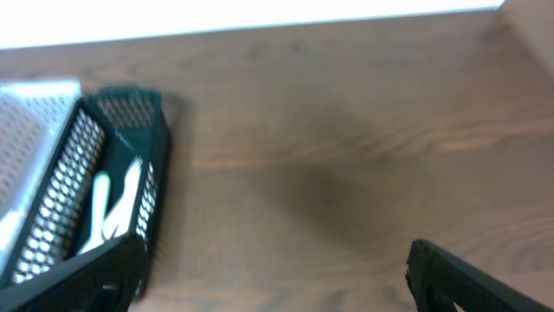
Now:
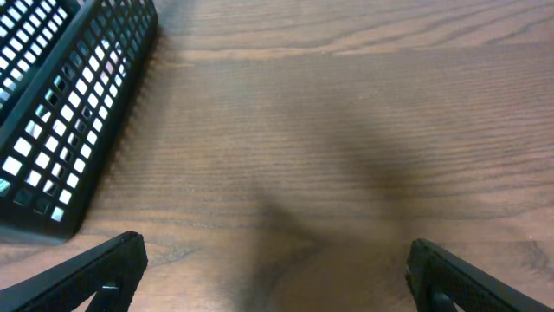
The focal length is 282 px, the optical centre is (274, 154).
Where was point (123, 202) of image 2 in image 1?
[168, 276]
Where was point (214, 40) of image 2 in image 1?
[211, 150]
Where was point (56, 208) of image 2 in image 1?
[137, 288]
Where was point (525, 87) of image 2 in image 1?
[399, 187]
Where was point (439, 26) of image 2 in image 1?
[356, 140]
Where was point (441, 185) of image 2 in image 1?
[349, 254]
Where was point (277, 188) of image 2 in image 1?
[260, 261]
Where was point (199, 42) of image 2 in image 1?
[201, 153]
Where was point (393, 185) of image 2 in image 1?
[324, 256]
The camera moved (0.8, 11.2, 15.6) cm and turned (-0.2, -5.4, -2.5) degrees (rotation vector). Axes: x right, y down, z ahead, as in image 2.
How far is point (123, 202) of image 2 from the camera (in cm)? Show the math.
In image 1: (168, 276)
Lens distortion: small
Without the rotation = (168, 276) rotated by (0.2, 5.4, 2.5) degrees = (193, 267)
Parallax in x = 193 - 123 = 70 px
Pixels from centre = 193 - 274 = -81 px
Depth = (focal length * move right - pixels from centre * move ahead) / parallax = (282 * 0.8 - (-81) * 15.6) / 70 = (225.6 - (-1263.6)) / 70 = 1489.2 / 70 = 21.3 cm
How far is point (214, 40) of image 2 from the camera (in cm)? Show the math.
In image 1: (211, 150)
Lens distortion: small
Without the rotation = (211, 150) rotated by (0.2, 5.4, 2.5) degrees = (239, 147)
Parallax in y = 147 - 40 = 107 px
Pixels from centre = 147 - 154 = -7 px
Depth = (focal length * move down - pixels from centre * move ahead) / parallax = (282 * 11.2 - (-7) * 15.6) / 107 = (3158.4 - (-109.2)) / 107 = 3267.6 / 107 = 30.5 cm
